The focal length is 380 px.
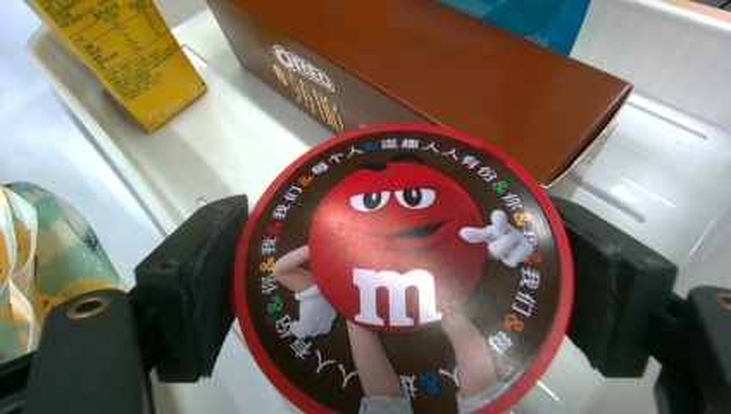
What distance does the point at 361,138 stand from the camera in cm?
8.2

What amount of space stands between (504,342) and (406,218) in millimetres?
27

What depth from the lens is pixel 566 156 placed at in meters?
0.101

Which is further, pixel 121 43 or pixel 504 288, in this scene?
pixel 121 43

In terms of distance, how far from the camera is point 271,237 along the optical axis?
73 mm

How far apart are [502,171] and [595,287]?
0.091 ft

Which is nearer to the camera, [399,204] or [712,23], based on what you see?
[399,204]

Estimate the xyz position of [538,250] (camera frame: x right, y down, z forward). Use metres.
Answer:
(0.031, 0.008, 0.067)

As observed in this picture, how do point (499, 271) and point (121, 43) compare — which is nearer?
point (499, 271)

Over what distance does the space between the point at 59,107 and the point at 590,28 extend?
0.303m

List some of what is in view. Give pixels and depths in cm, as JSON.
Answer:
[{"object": "brown biscuit box", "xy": [449, 78], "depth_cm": 12.1}]

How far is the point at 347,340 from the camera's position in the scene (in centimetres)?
6.3

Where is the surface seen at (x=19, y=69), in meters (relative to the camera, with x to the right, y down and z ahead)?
(-0.238, -0.094, 0.257)

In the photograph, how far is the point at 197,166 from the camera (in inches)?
7.46

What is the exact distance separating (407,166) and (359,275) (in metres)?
0.025

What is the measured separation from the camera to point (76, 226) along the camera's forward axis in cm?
16.7

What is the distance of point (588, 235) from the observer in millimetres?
73

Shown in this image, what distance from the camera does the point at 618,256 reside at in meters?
0.067
